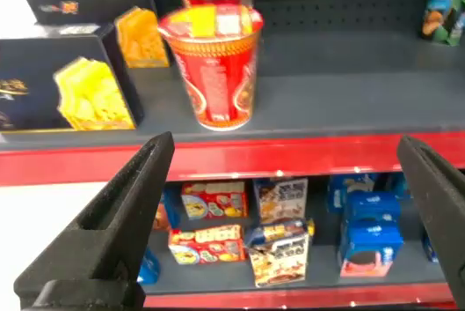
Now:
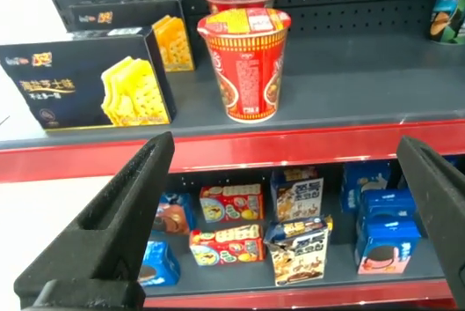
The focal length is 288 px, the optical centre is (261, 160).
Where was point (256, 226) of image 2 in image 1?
[237, 227]
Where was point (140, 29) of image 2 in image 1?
[96, 28]
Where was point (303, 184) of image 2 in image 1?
[287, 185]
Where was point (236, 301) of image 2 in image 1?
[215, 302]
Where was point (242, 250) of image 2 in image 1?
[222, 250]
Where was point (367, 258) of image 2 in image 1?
[349, 262]
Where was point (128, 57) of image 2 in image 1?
[83, 59]
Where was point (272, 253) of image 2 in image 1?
[252, 256]
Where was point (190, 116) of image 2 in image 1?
[158, 121]
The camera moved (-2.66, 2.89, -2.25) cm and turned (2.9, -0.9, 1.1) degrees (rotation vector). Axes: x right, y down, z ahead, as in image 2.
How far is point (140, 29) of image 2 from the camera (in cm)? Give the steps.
In image 1: (96, 28)
Lens distortion: small
Without the rotation = (96, 28) rotated by (-2.9, 0.9, -1.1) degrees = (103, 49)
Disparity in x = 103 - 140 = -37 px
Pixels from centre = 103 - 261 = -158 px
Depth = (focal length * move right - pixels from centre * move ahead) / disparity = (288 * (-2.66) - (-158) * (-2.25)) / (-37) = (-766.08 - 355.5) / (-37) = -1121.58 / (-37) = 30.3 cm
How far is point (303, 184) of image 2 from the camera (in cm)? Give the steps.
In image 1: (287, 185)
Lens distortion: small
Without the rotation = (287, 185) rotated by (-2.9, 0.9, -1.1) degrees = (292, 199)
Disparity in y = 199 - 184 = 15 px
Pixels from centre = 199 - 160 = 39 px
Depth = (focal length * move down - pixels from centre * move ahead) / disparity = (288 * 2.89 - 39 * (-2.25)) / 15 = (832.32 - (-87.75)) / 15 = 920.07 / 15 = 61.3 cm
